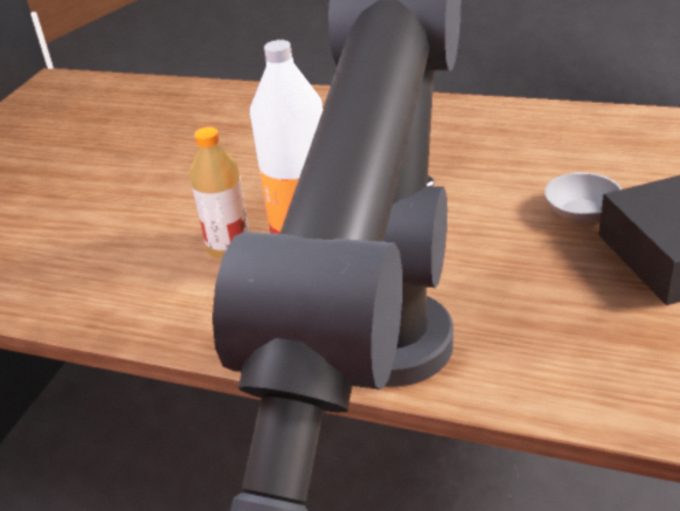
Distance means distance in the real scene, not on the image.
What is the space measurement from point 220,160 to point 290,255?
21.85 inches

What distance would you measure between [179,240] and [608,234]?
23.49 inches

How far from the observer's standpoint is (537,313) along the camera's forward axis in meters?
1.08

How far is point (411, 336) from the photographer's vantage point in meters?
1.00

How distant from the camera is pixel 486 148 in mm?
1405

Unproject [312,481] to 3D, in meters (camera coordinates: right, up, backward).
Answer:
(-0.053, -0.439, -1.694)

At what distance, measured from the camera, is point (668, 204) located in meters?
1.12

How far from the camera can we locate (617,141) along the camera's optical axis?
138.5 centimetres

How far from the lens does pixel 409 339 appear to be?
999 millimetres

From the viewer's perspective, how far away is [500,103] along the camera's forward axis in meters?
1.52

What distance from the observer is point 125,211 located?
135.2 cm

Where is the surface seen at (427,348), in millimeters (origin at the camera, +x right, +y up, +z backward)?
(99, -106, -997)

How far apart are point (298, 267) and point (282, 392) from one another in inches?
3.47

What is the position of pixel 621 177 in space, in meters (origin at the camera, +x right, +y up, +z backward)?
(0.412, 0.114, -1.305)

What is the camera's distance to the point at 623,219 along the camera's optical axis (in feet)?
3.68
